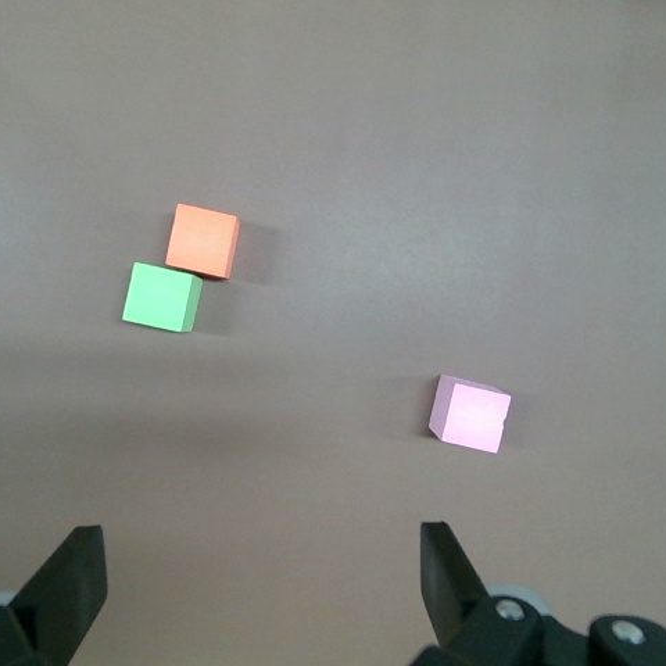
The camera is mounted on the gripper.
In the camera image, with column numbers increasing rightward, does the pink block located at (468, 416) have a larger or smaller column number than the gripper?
larger
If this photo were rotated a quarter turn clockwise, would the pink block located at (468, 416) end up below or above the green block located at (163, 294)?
below
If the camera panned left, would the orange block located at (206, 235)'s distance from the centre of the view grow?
no
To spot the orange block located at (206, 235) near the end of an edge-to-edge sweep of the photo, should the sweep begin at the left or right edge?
right
